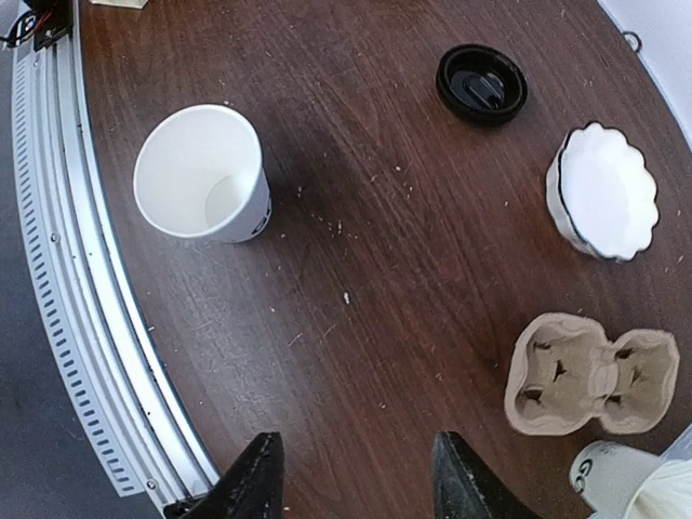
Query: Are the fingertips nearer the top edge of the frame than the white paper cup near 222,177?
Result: No.
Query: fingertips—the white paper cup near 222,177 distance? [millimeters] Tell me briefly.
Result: Estimated at 274 millimetres.
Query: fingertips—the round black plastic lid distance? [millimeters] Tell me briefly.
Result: Estimated at 343 millimetres.
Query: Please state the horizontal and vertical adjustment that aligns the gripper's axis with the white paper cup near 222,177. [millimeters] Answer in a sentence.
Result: Move 117 millimetres left and 28 millimetres up.
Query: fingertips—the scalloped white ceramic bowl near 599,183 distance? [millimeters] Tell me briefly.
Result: Estimated at 373 millimetres.
